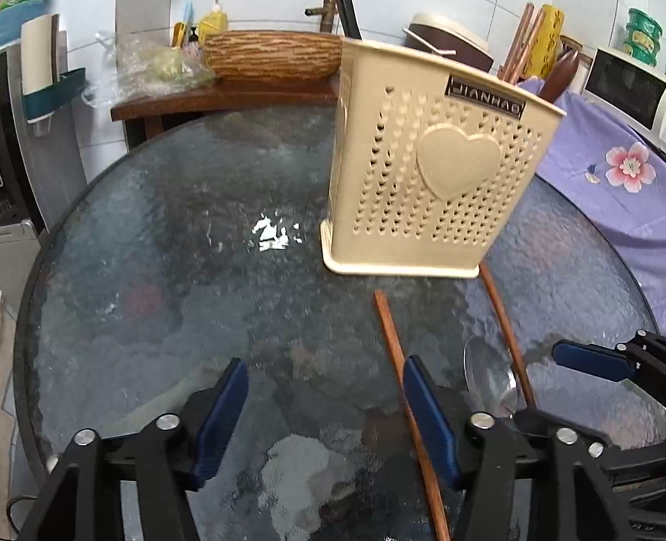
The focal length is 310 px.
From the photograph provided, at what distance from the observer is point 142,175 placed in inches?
11.83

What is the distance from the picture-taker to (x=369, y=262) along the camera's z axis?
0.226m

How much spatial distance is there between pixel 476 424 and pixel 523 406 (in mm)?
139

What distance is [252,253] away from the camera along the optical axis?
232mm

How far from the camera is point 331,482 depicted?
0.415 feet

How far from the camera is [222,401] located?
85 millimetres

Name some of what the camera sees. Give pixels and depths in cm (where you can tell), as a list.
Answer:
- chopsticks (393, 342): 18.4 cm
- microwave (638, 89)
- purple flowered cloth (629, 184)
- wooden side table (228, 94): 57.8 cm
- spoon (488, 379): 17.5 cm
- cream perforated utensil holder (432, 164): 16.5 cm

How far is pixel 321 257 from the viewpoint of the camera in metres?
0.238

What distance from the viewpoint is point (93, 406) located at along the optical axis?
0.126 meters

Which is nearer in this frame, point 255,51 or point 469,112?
point 469,112

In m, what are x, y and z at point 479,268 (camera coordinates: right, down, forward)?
(0.130, -0.002, 0.253)

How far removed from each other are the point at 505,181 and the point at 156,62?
2.614ft

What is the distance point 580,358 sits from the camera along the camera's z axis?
136 millimetres

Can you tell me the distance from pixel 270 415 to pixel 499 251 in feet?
0.864

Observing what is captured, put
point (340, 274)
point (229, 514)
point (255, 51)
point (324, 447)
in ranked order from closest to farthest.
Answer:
point (229, 514)
point (324, 447)
point (340, 274)
point (255, 51)

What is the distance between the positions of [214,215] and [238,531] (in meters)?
0.244

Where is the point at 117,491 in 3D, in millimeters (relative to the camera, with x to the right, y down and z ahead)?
(-59, 60, 52)

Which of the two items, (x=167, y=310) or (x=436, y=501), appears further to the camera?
(x=167, y=310)
